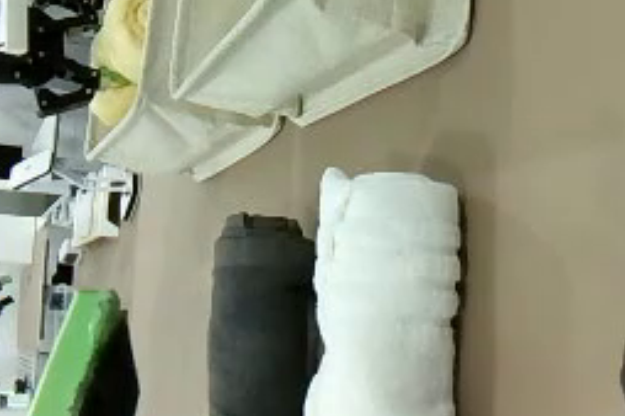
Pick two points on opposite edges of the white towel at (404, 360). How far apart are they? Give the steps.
Actual size ≈ 7.3 cm
Endpoints: (322, 359), (453, 362)
Size in pixels = √((453 - 322)² + (362 - 359)²) = 131 px
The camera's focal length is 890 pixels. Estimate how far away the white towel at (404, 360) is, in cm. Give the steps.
Distance from the camera = focal length · actual size / size in pixels = 890 · 7.3 / 131 = 49.6 cm
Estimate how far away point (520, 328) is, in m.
0.46
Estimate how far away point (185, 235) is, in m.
1.05
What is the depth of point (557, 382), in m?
0.42
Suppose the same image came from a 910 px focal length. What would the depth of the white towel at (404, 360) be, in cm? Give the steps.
Distance from the camera = focal length · actual size / size in pixels = 910 · 7.3 / 131 = 50.7 cm
